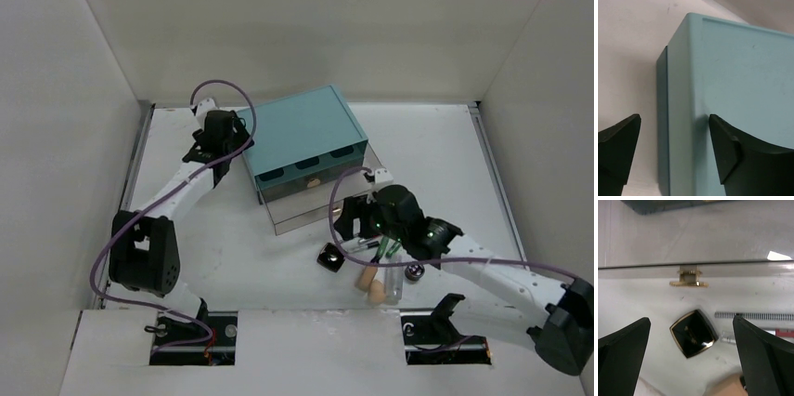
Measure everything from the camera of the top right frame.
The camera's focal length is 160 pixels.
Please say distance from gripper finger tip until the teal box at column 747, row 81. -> 8.5 cm
